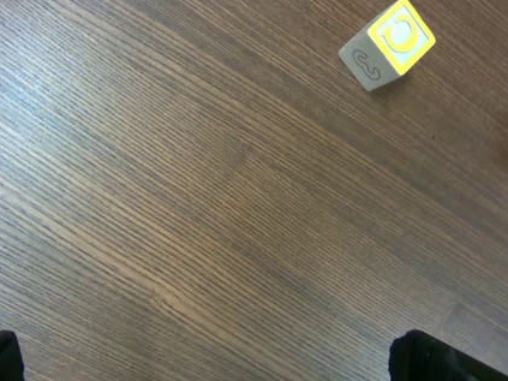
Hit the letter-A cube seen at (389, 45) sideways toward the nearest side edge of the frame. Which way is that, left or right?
Right
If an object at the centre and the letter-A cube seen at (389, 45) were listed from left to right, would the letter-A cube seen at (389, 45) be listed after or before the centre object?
After
